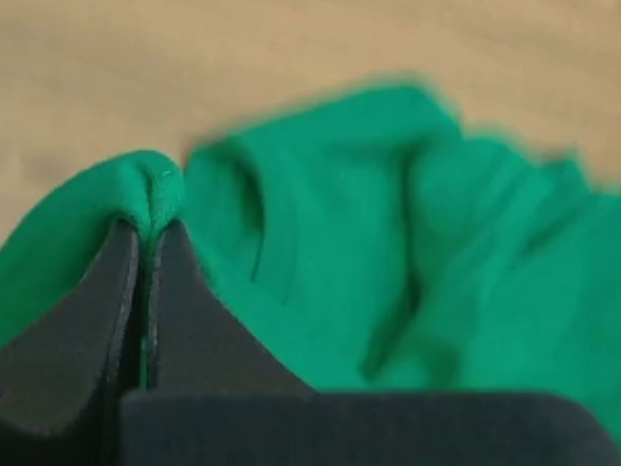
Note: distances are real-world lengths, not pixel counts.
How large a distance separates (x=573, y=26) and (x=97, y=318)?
22.16 inches

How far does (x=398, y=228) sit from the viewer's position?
18.44 inches

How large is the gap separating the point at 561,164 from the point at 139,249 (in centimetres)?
42.5

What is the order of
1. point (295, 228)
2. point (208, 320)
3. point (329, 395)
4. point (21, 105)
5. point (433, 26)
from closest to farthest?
point (329, 395)
point (208, 320)
point (21, 105)
point (295, 228)
point (433, 26)

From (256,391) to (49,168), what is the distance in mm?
342

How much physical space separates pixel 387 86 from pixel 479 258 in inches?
4.58

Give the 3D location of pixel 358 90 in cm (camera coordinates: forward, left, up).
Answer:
(48.5, -2.8, 8.4)

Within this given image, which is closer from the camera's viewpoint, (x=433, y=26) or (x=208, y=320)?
(x=208, y=320)

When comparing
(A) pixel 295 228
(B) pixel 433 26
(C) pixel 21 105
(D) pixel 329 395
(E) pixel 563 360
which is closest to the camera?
(D) pixel 329 395

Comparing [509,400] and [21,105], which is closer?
[509,400]

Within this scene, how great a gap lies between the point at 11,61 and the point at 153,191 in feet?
0.97

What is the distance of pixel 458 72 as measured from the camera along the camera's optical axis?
533 millimetres

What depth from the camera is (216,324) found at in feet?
0.32

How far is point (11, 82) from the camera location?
39.2 cm

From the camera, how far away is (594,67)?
1.942ft

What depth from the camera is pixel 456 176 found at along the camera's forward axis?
463mm

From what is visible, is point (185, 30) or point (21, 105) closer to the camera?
point (21, 105)

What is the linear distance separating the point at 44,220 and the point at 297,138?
0.31 metres

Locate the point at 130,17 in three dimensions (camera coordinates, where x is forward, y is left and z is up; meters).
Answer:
(0.433, 0.098, 0.118)

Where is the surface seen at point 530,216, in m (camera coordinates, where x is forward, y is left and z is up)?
(0.470, -0.118, 0.010)

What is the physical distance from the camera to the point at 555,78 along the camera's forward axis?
571 millimetres

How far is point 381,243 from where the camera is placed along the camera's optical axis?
461 mm

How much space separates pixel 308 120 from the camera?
1.514ft
